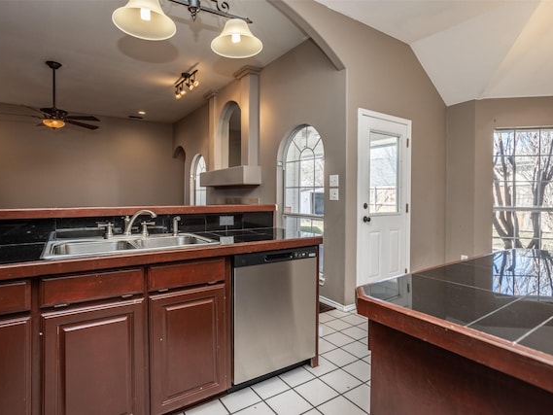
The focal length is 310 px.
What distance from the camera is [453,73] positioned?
3.81 m

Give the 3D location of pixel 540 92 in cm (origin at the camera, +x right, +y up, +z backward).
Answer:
(316, 137, -378)

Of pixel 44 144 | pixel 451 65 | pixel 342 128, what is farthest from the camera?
pixel 44 144

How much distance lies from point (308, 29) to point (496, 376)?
2.99 m

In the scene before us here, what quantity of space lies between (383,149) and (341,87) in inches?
34.5

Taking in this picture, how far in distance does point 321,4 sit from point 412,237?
8.99 ft

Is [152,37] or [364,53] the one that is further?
[364,53]

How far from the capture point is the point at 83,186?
6.45 meters

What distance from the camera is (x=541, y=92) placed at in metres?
3.78

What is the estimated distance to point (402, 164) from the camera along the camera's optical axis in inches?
142

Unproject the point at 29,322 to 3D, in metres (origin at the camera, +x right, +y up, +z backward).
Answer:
(-1.00, -0.47, -1.21)

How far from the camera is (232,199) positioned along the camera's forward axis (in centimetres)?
494

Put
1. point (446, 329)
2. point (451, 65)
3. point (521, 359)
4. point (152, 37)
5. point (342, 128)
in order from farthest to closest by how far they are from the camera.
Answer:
point (451, 65), point (342, 128), point (152, 37), point (446, 329), point (521, 359)

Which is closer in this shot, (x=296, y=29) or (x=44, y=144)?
(x=296, y=29)

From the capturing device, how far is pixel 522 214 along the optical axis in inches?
154

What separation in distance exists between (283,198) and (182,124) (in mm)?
4165

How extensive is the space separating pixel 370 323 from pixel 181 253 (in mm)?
941

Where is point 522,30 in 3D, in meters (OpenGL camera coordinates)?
(2.44, 1.76, -3.14)

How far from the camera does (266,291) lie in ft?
5.91

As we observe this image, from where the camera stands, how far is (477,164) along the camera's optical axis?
3993 mm

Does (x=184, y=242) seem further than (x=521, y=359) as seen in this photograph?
Yes

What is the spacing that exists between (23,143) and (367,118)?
657cm

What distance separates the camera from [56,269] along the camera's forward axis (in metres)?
1.23
